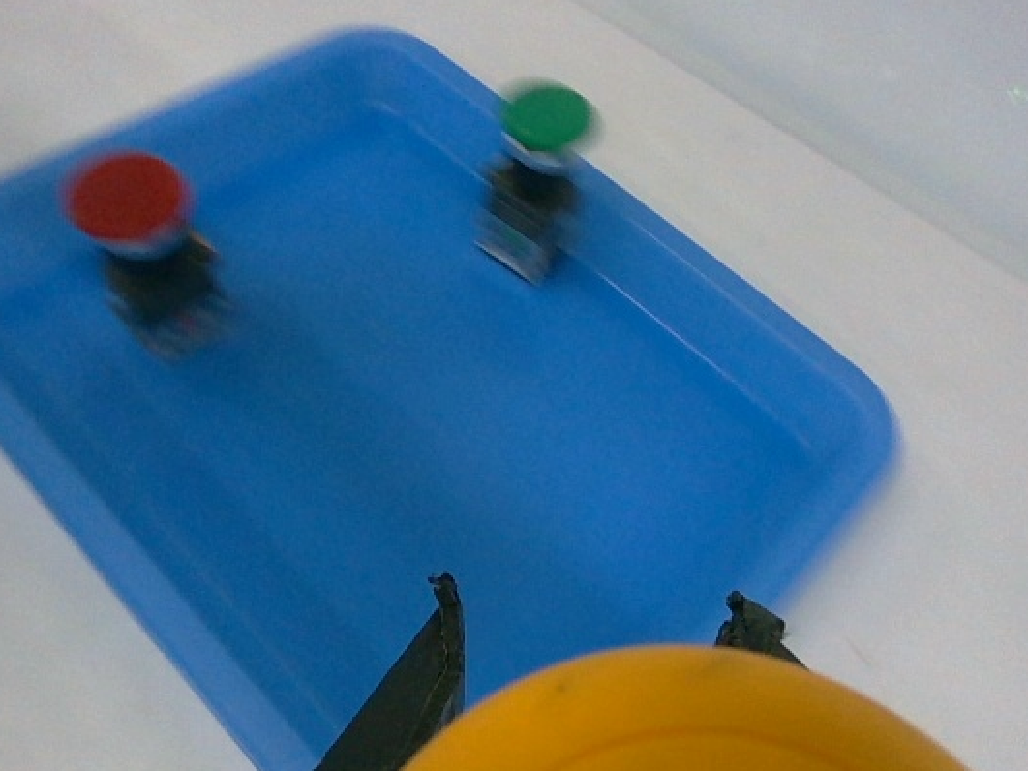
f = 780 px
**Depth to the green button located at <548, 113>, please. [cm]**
about 29.6 cm

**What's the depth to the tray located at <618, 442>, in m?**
about 0.317 m

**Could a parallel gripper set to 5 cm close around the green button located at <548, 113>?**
yes

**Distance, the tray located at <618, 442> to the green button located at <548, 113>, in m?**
about 0.131 m

